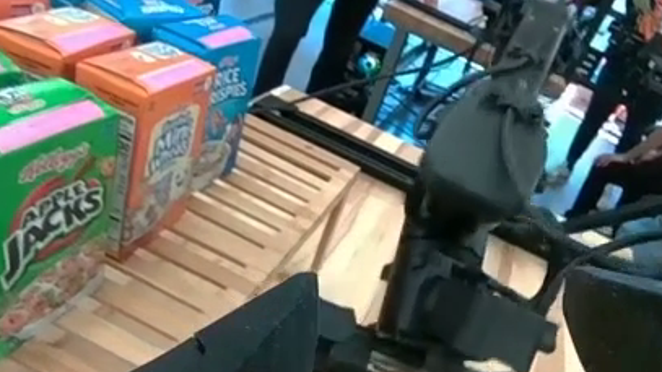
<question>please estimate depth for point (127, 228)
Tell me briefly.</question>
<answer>334 mm, roughly.</answer>
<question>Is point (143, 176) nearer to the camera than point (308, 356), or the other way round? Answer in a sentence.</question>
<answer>Pretty sure it's point (308, 356).</answer>
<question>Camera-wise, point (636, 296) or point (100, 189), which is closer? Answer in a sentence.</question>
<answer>Point (636, 296) is closest.</answer>
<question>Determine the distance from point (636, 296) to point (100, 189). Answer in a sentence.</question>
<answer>My estimate is 264 mm.</answer>
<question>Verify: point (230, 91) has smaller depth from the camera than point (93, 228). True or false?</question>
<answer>False.</answer>
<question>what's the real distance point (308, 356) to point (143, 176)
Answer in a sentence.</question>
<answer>I'd say 249 mm.</answer>
